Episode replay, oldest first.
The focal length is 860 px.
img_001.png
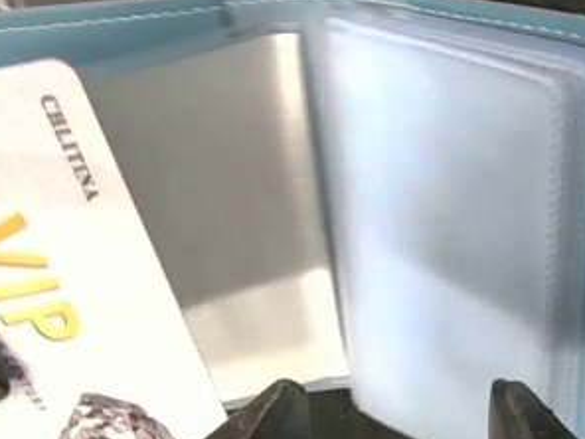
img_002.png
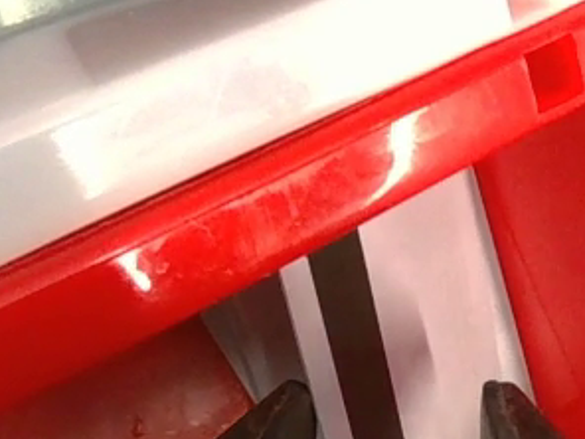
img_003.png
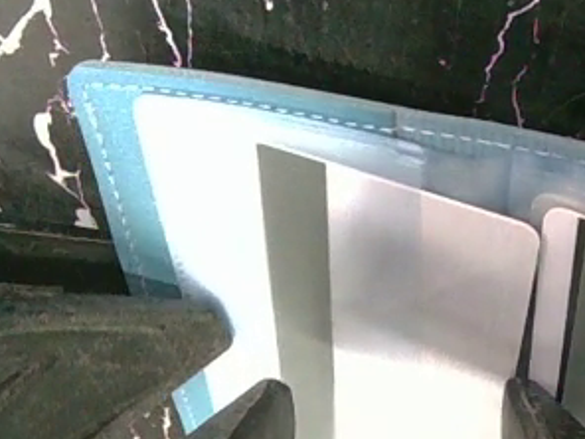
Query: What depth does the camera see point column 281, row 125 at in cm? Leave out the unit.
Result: 14.5
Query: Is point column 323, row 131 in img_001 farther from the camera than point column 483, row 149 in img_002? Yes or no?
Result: yes
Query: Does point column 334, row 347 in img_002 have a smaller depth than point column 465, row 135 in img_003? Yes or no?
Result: no
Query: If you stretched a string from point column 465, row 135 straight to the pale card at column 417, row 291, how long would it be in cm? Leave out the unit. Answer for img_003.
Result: 3.1
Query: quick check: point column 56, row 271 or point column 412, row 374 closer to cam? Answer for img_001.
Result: point column 56, row 271
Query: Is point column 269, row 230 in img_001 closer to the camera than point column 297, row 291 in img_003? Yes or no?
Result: no
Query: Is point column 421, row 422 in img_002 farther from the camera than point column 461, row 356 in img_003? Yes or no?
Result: yes
